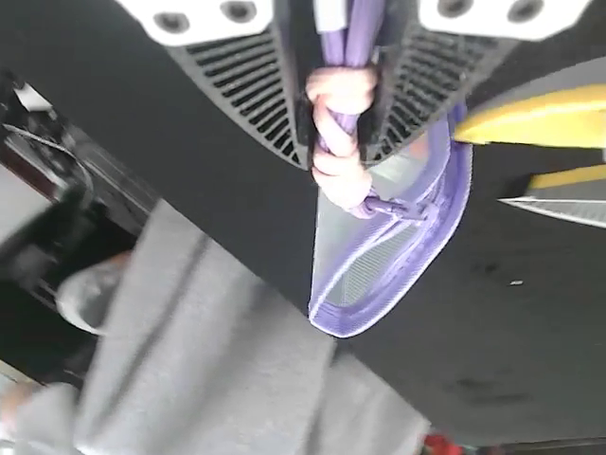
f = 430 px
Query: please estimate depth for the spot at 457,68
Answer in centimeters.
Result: 8.7
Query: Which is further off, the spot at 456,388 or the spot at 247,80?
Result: spot at 456,388
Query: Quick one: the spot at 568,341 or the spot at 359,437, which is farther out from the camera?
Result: spot at 359,437
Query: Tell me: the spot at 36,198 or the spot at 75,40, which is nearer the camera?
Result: spot at 75,40
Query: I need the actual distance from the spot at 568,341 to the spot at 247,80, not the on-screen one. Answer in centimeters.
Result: 46.7
